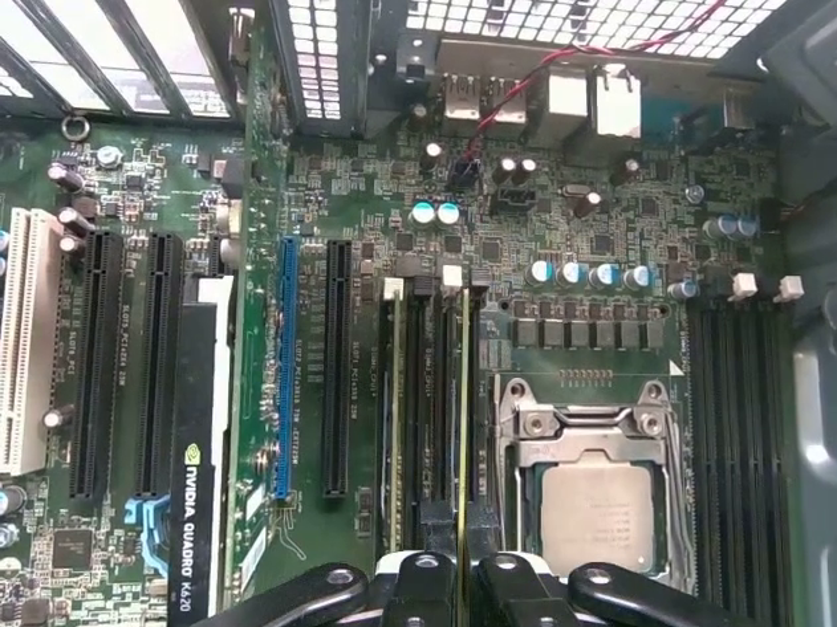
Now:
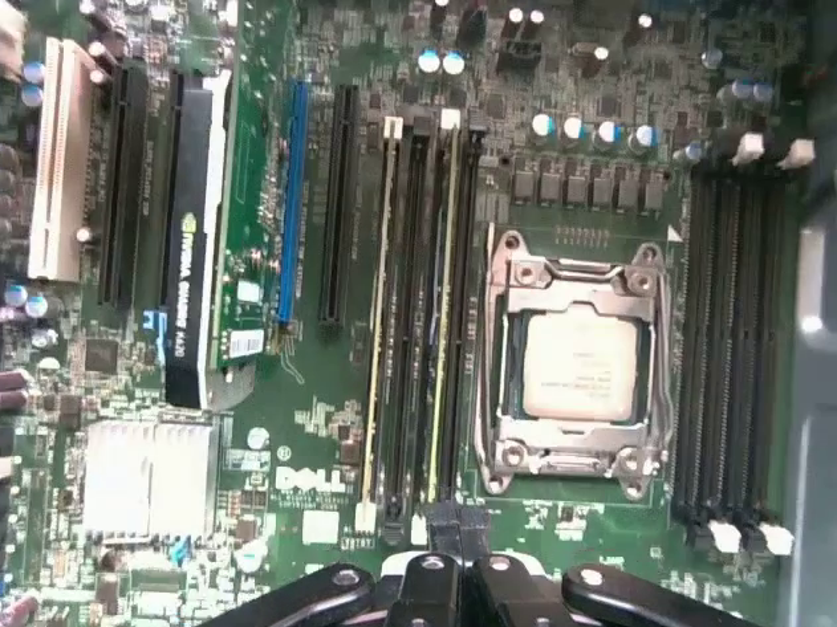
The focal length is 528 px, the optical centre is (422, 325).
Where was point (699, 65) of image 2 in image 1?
[683, 200]
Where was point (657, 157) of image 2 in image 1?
[652, 292]
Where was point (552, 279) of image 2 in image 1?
[562, 427]
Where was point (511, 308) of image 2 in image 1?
[523, 462]
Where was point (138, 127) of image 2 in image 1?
[114, 295]
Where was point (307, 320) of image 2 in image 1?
[306, 489]
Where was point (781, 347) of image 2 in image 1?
[790, 479]
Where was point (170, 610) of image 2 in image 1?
out of view
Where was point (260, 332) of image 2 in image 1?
[264, 529]
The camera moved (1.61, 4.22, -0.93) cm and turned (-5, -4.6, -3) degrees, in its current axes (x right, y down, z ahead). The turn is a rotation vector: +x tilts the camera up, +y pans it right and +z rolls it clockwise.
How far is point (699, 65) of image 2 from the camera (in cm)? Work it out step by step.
Match in image 1: (683, 200)
Lens distortion: small
Corrected for the turn = (683, 200) rotated by (5, 4.6, 3) degrees = (753, 159)
Disparity in y = 159 - 65 = 94 px
Pixels from centre = 159 - 325 = -166 px
Depth = (focal length * move down - pixels from centre * move ahead) / disparity = (528 * 4.22 - (-166) * (-0.93)) / 94 = (2228.16 - 154.38) / 94 = 2073.78 / 94 = 22.1 cm
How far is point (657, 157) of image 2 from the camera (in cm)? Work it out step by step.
Match in image 1: (652, 292)
Lens distortion: small
Corrected for the turn = (652, 292) rotated by (5, 4.6, 3) degrees = (709, 257)
Disparity in y = 257 - 157 = 100 px
Pixels from centre = 257 - 325 = -68 px
Depth = (focal length * move down - pixels from centre * move ahead) / disparity = (528 * 4.22 - (-68) * (-0.93)) / 100 = (2228.16 - 63.24) / 100 = 2164.92 / 100 = 21.6 cm
